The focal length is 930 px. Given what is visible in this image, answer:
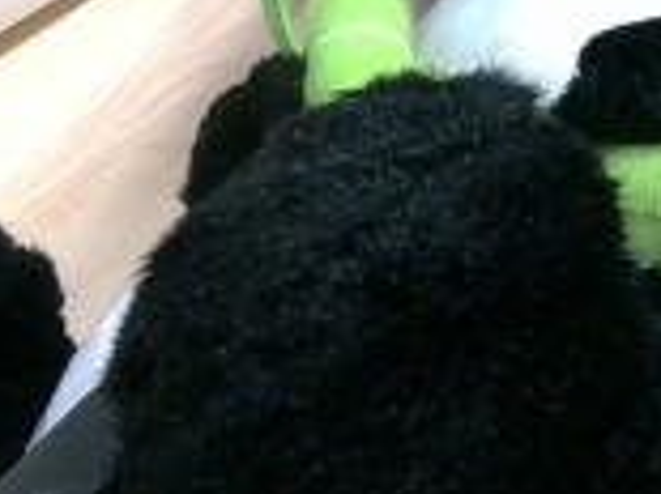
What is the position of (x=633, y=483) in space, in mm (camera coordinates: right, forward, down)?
(22, 65, 17)

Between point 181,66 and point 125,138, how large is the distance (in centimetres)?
3.5

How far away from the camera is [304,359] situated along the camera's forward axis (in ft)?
0.20

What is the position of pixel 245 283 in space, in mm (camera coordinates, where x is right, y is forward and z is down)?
(-6, 64, 3)

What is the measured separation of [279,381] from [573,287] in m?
0.02

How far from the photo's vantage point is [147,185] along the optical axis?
10.05 inches

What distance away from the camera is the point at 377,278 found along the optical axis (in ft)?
0.20

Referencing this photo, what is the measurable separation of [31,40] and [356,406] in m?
0.25

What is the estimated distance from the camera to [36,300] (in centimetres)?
14.1

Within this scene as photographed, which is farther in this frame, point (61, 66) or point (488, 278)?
point (61, 66)

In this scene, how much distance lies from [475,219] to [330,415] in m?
0.02

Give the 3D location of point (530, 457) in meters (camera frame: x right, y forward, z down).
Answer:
(0.014, 0.062, 0.015)

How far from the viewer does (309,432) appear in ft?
0.20

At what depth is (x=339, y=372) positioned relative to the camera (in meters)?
0.06

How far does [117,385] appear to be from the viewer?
0.233ft

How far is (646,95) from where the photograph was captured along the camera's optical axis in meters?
0.11

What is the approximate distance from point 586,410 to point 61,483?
41mm

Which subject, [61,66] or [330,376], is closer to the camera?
[330,376]

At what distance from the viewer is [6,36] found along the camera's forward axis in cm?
28.1
